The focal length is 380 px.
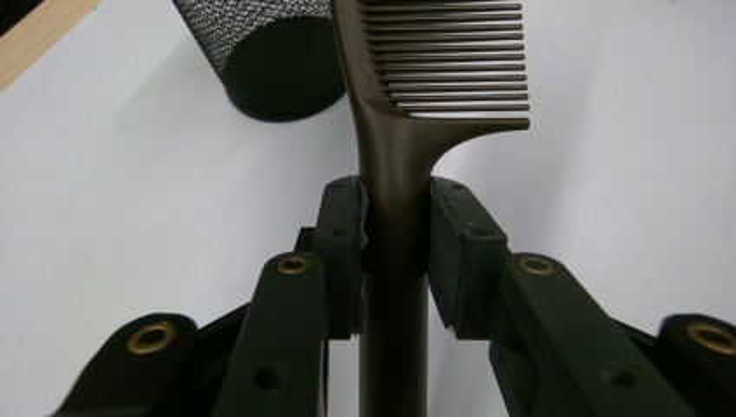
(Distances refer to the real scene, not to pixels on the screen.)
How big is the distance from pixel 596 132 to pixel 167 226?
22.1 centimetres

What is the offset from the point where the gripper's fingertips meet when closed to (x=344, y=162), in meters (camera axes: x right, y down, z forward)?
(-0.022, -0.026, 0.083)

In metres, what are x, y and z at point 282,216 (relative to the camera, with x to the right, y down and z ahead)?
(-0.042, 0.004, 0.186)

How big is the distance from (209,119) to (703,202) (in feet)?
0.83

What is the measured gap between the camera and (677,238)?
0.523 feet

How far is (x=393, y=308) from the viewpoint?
98 millimetres

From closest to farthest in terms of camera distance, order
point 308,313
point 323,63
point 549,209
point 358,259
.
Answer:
point 308,313
point 358,259
point 549,209
point 323,63

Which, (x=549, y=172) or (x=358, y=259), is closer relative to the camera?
(x=358, y=259)

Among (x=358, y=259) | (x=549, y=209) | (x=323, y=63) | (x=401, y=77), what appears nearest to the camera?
(x=358, y=259)

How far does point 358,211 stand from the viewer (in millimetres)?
92

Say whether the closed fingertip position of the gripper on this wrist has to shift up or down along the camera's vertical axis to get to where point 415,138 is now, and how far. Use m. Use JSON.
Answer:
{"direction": "up", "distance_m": 0.021}

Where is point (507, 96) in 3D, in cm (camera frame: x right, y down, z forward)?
(3.9, -3.1, 10.4)

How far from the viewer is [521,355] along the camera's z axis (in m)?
0.07

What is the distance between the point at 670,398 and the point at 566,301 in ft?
0.06

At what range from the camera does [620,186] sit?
173 mm

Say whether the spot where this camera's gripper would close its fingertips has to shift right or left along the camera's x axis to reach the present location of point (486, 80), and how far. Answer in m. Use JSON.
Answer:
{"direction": "right", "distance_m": 0.023}

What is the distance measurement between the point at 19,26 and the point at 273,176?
320 mm

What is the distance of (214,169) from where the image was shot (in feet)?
0.67

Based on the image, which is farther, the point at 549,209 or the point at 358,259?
the point at 549,209

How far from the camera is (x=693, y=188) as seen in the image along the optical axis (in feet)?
0.55

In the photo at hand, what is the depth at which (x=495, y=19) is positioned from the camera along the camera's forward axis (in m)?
0.11

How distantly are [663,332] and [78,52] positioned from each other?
0.34 metres

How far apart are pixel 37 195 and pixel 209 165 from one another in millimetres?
101

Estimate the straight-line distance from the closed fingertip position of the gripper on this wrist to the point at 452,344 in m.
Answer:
0.07

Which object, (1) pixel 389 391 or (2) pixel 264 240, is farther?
(2) pixel 264 240

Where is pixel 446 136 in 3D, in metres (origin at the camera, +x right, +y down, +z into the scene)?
(0.021, -0.019, 0.101)

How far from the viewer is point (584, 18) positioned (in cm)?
22.1
